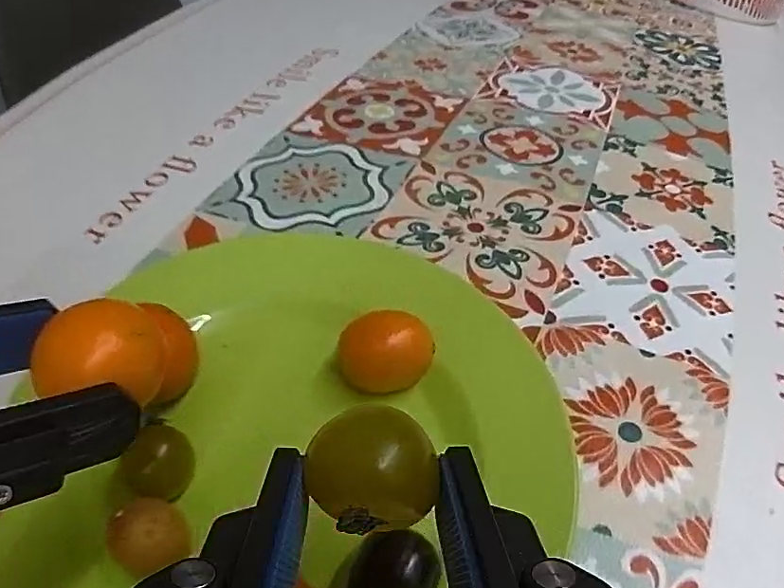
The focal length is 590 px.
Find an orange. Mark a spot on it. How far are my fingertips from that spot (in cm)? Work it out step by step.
Where the fingertips would meet: pixel (377, 467), depth ≈ 12.9 cm
Orange: pixel (387, 349), depth ≈ 21.1 cm
Forward = object depth - fingertip depth = 21.1 - 12.9 = 8.2 cm
Right of the fingertips ≈ 0.4 cm
Down from the fingertips ≈ -2.1 cm
Total distance = √(forward² + right² + down²) = √(8.2² + 0.4² + (-2.1)²) = 8.5 cm
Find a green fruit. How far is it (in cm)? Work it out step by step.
Location: (371, 465)
Opposite edges: (359, 406), (381, 526)
Apparent span = √((381 - 359)² + (526 - 406)²) = 122 px
Physical span ≈ 2.6 cm
Distance = focal length × physical span / apparent span = 590 × 2.6 / 122 = 12.6 cm
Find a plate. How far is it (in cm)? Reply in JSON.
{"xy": [270, 306], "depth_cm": 25.3}
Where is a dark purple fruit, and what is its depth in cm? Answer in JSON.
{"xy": [397, 567], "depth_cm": 15.7}
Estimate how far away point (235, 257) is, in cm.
26.2
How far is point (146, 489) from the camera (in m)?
0.19
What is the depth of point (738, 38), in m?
0.53
